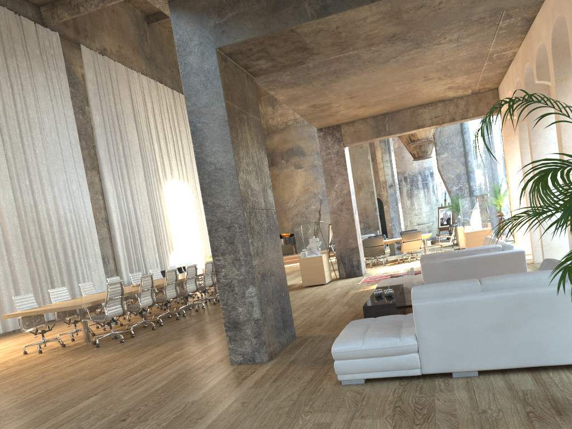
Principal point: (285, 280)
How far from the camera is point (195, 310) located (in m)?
11.0

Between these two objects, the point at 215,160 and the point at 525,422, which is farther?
the point at 215,160

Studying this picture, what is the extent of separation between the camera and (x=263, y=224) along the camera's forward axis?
5.66m

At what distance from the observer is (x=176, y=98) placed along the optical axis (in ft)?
73.2

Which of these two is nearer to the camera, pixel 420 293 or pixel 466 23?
pixel 420 293

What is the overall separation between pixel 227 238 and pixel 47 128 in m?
11.8

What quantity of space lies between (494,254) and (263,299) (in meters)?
3.37

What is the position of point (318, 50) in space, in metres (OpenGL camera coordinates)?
(0.36, 2.56, -5.45)

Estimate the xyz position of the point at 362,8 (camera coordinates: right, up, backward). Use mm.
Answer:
(709, 2537, -4565)

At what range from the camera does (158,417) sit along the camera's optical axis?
398 centimetres

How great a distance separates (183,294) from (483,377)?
7.89 meters

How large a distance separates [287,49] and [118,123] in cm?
1427

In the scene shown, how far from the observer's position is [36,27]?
14448 millimetres

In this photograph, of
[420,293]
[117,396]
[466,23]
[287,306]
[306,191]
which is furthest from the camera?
[306,191]

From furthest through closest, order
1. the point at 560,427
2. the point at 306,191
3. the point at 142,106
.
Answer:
1. the point at 306,191
2. the point at 142,106
3. the point at 560,427

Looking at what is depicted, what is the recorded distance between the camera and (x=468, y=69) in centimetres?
926

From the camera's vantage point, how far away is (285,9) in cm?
471

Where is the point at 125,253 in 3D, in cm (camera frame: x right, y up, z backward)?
(-558, 94, -1707)

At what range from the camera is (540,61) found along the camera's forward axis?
7.48m

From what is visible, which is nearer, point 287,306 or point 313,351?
point 313,351

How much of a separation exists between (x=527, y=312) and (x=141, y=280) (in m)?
6.89

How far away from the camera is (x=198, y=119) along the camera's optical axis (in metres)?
5.11

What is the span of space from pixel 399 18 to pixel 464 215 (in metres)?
54.1
